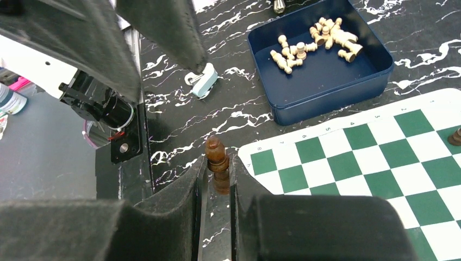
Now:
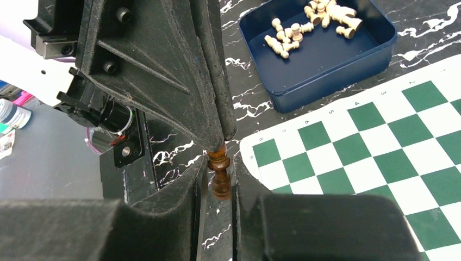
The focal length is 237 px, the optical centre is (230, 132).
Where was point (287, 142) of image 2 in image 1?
[284, 154]
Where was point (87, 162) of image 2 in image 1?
[82, 155]
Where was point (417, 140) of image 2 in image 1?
[404, 163]
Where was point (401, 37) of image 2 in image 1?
[397, 67]
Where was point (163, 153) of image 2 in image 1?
[162, 153]
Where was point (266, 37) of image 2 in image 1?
[272, 51]
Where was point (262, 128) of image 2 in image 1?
[261, 138]
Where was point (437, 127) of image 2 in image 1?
[423, 153]
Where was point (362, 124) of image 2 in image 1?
[355, 144]
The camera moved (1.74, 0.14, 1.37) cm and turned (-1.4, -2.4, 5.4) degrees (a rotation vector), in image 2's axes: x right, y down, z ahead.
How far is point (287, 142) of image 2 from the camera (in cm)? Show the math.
Match in image 1: (284, 154)
Lens distortion: small
Without the rotation = (284, 154) rotated by (1.4, 2.4, -5.4) degrees = (296, 143)
Parallax in x = 296 - 287 = 9 px, too small to triangulate
Depth by eye ≈ 35.4 cm
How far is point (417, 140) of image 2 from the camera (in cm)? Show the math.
Match in image 1: (404, 163)
Lens distortion: small
Without the rotation = (404, 163) rotated by (1.4, 2.4, -5.4) degrees = (421, 141)
Parallax in x = 421 - 417 = 4 px, too small to triangulate
Depth by eye ≈ 29.0 cm
